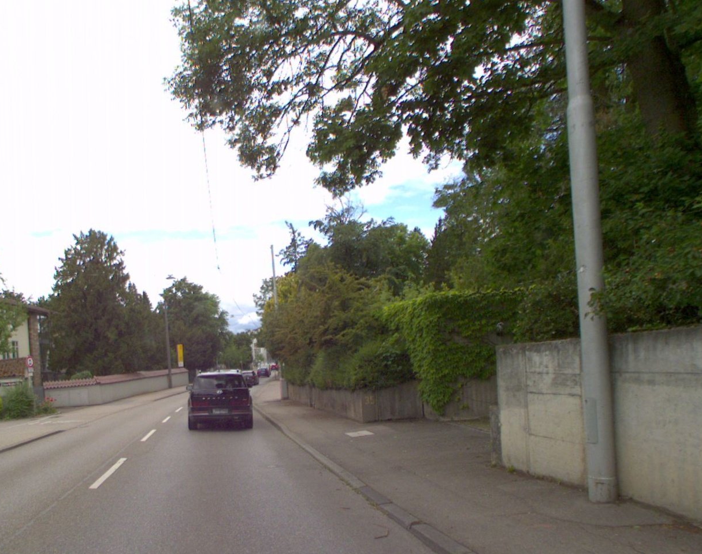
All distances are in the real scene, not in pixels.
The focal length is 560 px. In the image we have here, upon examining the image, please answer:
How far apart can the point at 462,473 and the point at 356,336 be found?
32.5 feet

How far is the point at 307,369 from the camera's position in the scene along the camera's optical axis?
23.2 meters

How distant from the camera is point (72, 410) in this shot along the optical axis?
2814 cm

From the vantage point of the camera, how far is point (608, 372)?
19.9 ft

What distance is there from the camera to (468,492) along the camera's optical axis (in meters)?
6.54

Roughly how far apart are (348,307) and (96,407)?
785 inches

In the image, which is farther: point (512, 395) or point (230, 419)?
point (230, 419)

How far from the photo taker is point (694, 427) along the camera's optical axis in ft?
17.0

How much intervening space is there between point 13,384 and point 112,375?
1217 centimetres

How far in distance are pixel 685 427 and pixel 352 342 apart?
1127cm

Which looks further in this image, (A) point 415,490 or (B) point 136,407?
(B) point 136,407

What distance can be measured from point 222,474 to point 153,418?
13.2 m

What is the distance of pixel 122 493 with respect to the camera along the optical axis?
655 cm

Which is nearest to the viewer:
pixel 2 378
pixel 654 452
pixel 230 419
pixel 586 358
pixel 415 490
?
pixel 654 452

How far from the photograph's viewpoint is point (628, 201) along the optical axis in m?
7.65

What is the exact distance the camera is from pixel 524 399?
24.5ft

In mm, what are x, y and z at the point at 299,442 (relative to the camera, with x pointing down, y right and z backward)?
(3510, -1114, -11877)

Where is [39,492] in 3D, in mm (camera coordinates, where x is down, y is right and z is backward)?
(2793, -4141, -6473)

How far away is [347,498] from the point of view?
21.8 feet

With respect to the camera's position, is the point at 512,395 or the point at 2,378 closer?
the point at 512,395

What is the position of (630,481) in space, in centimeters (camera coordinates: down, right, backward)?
(192, 251, -581)

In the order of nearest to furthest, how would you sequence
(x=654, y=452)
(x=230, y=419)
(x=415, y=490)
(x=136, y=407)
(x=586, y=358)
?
(x=654, y=452) → (x=586, y=358) → (x=415, y=490) → (x=230, y=419) → (x=136, y=407)

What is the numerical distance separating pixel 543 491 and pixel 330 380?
36.9 ft
